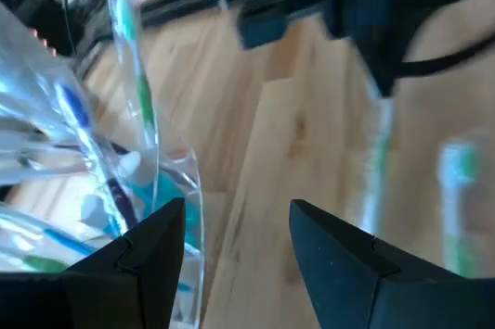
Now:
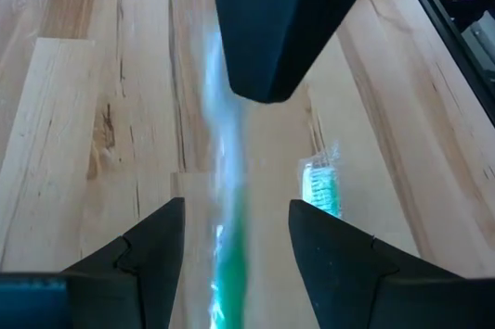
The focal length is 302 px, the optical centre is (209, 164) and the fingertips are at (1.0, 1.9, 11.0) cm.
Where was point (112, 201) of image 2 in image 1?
[302, 168]
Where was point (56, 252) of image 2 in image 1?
[272, 194]
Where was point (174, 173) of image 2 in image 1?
[342, 152]
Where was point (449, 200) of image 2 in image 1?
out of view
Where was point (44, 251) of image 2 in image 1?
[266, 192]
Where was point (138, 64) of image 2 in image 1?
[323, 86]
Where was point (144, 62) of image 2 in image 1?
[326, 85]
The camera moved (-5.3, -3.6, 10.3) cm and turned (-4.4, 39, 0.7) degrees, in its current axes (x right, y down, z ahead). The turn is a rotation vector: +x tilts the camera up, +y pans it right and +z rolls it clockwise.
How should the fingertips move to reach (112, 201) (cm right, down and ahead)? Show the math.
In image 1: (302, 168)
Lens distortion: small
With the camera's turn undone = (302, 168) rotated by (4.4, -39, -0.7) degrees = (87, 144)
Disparity in y = 144 - 201 = -57 px
Pixels from centre = 144 - 164 = -20 px
Depth = (focal length × move down - pixels from centre × move ahead) / disparity = (302 × (-3.6) - (-20) × 10.3) / (-57) = (-1087.2 - (-206)) / (-57) = -881.2 / (-57) = 15.5 cm
Right of the camera = (x - centre x) × depth / focal length = (112 - 209) × 15.5 / 302 = -5.0 cm
Down from the camera = (y - centre y) × depth / focal length = (201 - 164) × 15.5 / 302 = 1.9 cm
From the fingertips = (right, down, depth) - fingertips = (-5.0, 1.9, 15.5) - (1.0, 1.9, 11.0) = (-6.0, 0.0, 4.5) cm
Is that point where the fingertips would close? no
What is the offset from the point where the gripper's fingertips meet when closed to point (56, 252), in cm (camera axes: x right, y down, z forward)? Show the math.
In image 1: (272, 194)
Lens distortion: small
With the camera's turn undone = (272, 194) rotated by (4.4, -39, -0.7) degrees = (54, 172)
Disparity in y = 172 - 252 = -80 px
Pixels from centre = 172 - 164 = 8 px
Depth = (focal length × move down - pixels from centre × move ahead) / disparity = (302 × (-3.6) - 8 × 10.3) / (-80) = (-1087.2 - 82.4) / (-80) = -1169.6 / (-80) = 14.6 cm
Right of the camera = (x - centre x) × depth / focal length = (56 - 209) × 14.6 / 302 = -7.4 cm
Down from the camera = (y - centre y) × depth / focal length = (252 - 164) × 14.6 / 302 = 4.3 cm
From the fingertips = (right, down, depth) - fingertips = (-7.4, 4.3, 14.6) - (1.0, 1.9, 11.0) = (-8.4, 2.4, 3.6) cm
Is that point where the fingertips would close? no
